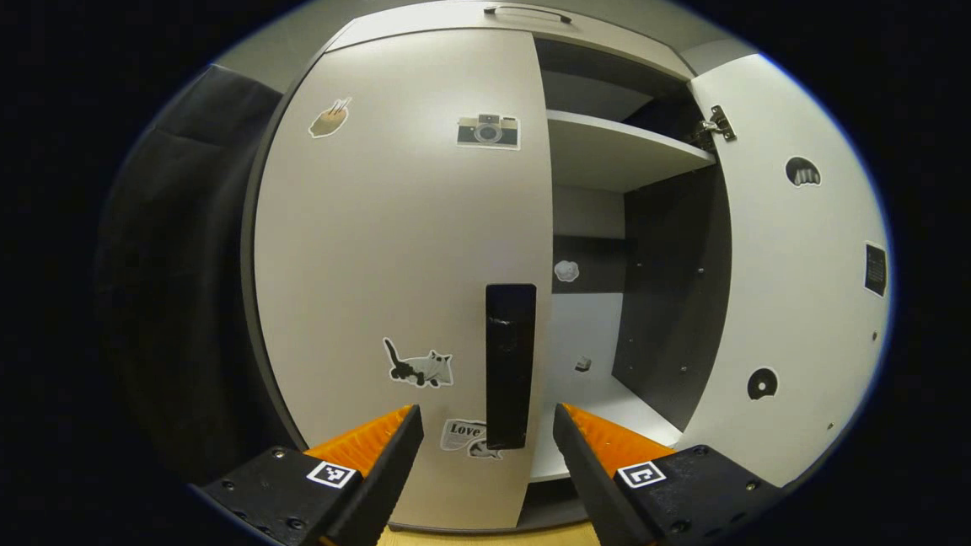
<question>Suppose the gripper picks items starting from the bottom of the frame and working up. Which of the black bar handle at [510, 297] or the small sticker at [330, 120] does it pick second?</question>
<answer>the small sticker</answer>
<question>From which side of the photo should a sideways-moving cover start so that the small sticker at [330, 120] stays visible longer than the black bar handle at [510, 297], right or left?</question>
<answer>right</answer>
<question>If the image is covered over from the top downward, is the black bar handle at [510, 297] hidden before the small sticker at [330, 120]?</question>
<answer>no</answer>
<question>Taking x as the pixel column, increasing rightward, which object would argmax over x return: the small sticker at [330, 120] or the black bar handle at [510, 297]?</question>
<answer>the black bar handle</answer>
